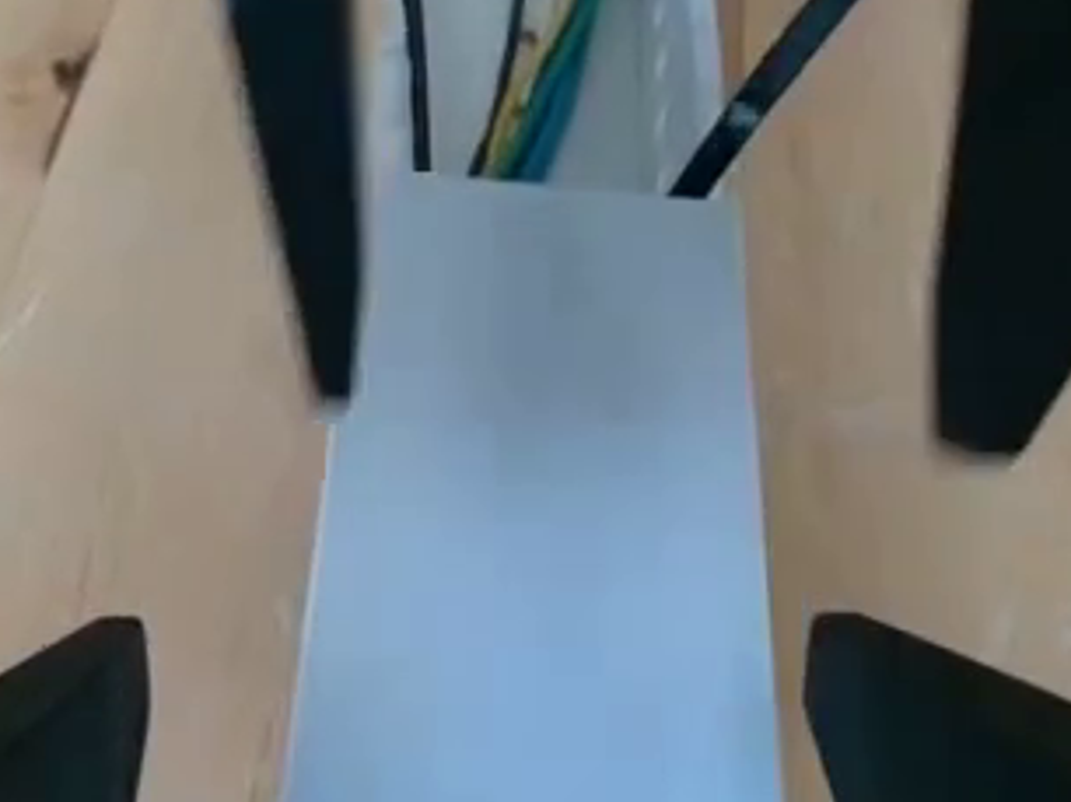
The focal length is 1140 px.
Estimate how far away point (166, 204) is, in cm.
21.1
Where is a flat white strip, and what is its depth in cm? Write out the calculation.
Location: (530, 569)
Endpoints: (306, 646), (768, 646)
Size in pixels = 768 - 306 = 462 px
Actual size ≈ 4.7 cm
Distance from the camera = focal length * actual size / size in pixels = 1140 * 4.7 / 462 = 11.6 cm
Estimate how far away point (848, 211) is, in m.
0.21
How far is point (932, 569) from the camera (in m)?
0.18
